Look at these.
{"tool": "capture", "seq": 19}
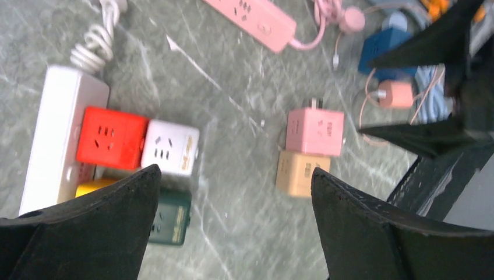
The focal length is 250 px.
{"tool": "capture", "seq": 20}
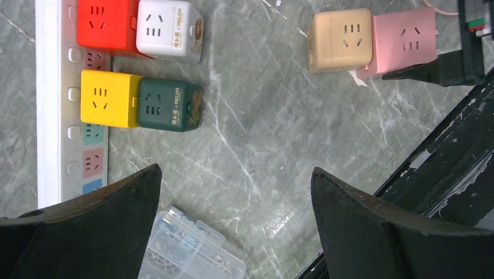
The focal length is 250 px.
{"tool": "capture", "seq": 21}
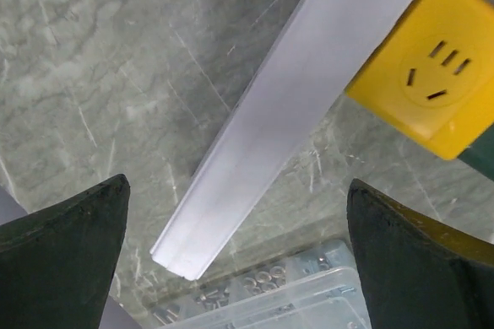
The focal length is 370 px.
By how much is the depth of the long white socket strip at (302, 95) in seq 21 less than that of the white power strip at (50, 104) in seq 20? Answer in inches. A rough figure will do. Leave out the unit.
5
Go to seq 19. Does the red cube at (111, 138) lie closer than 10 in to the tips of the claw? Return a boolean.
True
